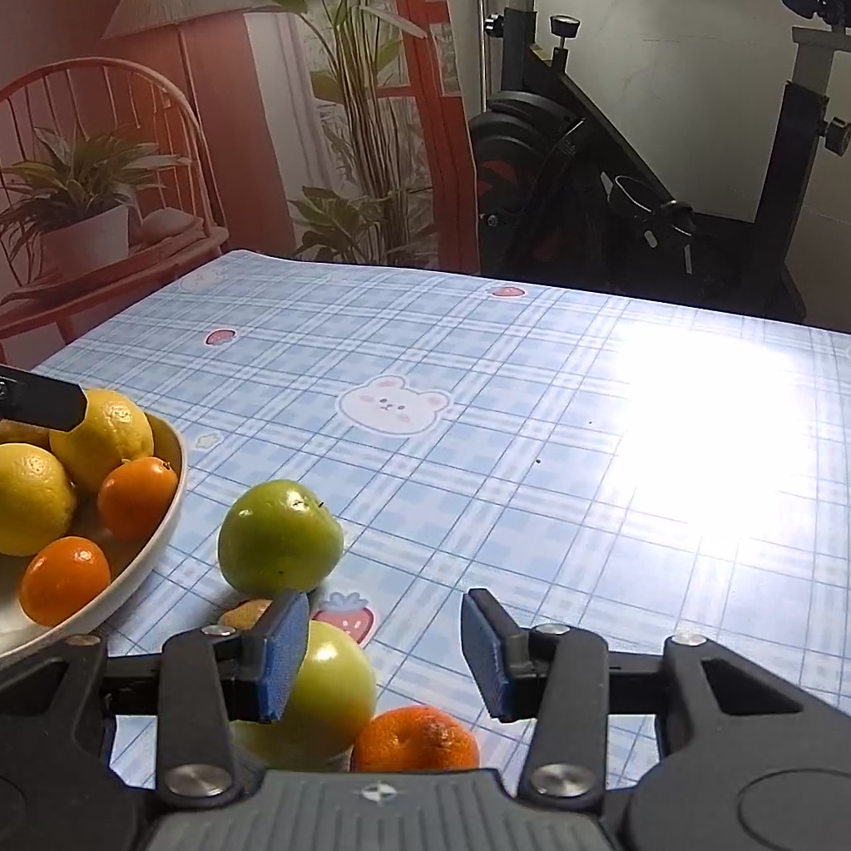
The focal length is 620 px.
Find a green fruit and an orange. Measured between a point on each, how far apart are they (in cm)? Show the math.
Green fruit: pixel (279, 540), depth ≈ 22.2 cm
Orange: pixel (71, 570), depth ≈ 22.9 cm
Offset in the image plane ≈ 9.1 cm
Depth offset = 22.9 − 22.2 = 0.7 cm
Straight-line distance = √(offset in the image plane² + depth offset²) = √(9.1² + 0.7²) = 9.1 cm
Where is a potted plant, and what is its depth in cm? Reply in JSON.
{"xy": [76, 198], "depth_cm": 79.0}
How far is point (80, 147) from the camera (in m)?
0.758
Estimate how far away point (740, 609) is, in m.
0.195
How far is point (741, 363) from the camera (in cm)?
32.2
